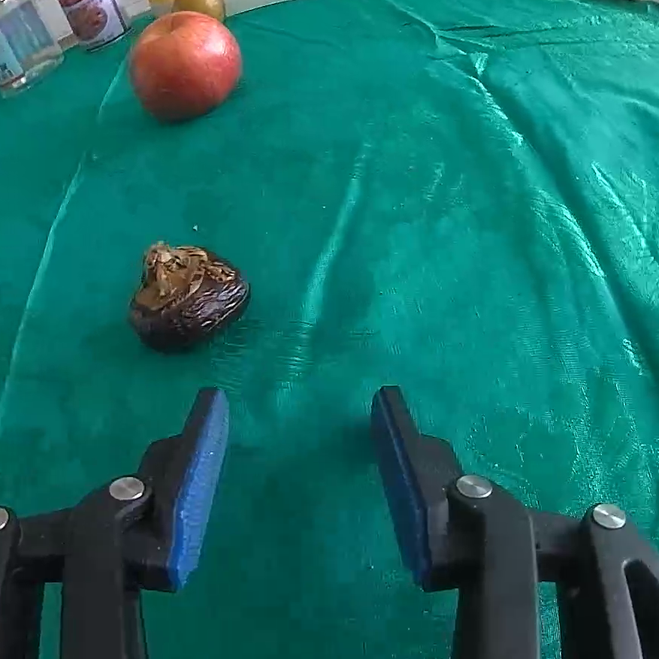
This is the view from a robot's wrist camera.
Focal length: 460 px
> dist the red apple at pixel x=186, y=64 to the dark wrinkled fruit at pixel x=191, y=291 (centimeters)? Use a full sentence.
The distance from the red apple at pixel x=186, y=64 to the dark wrinkled fruit at pixel x=191, y=291 is 14.9 cm.
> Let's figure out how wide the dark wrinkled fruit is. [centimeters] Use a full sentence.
The estimated width of the dark wrinkled fruit is 3.4 cm.
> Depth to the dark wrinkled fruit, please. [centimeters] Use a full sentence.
By my estimate, the dark wrinkled fruit is 14.1 cm from the camera.
